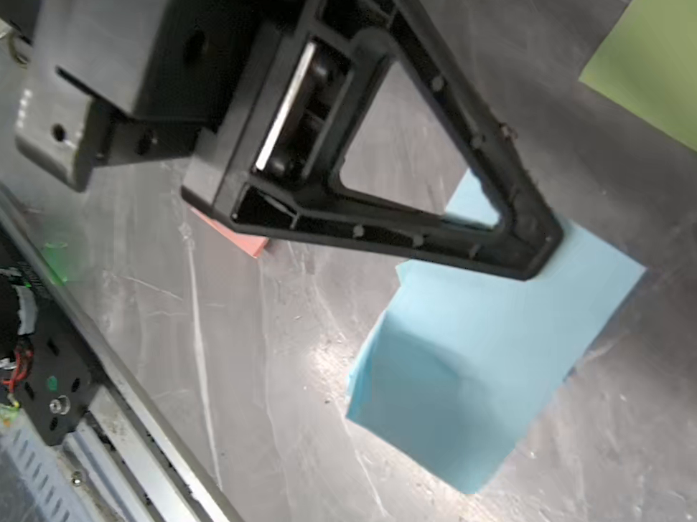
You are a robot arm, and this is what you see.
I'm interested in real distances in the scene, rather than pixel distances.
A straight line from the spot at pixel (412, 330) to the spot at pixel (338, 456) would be 15.1 centimetres long.
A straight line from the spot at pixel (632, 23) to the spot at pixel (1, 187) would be 46.7 centimetres long.
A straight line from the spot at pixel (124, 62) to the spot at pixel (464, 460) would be 12.1 centimetres long.
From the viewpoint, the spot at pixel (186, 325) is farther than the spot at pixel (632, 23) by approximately 9.7 centimetres.
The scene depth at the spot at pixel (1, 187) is 42.6 centimetres.
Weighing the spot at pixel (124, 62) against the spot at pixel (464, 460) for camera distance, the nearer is the spot at pixel (124, 62).
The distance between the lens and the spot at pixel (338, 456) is 25.7 centimetres.
